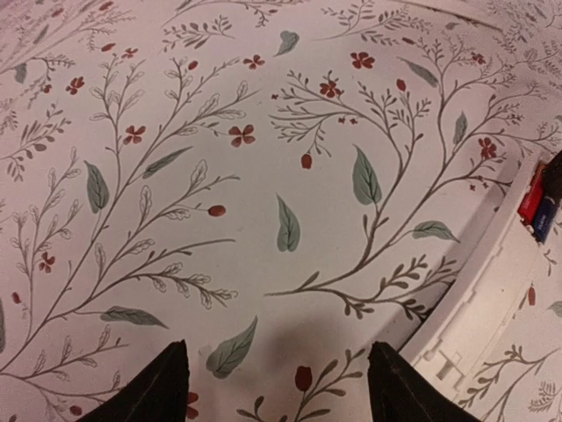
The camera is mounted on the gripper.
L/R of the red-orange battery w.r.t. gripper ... right
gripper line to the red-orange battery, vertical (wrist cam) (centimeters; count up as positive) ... 3.7
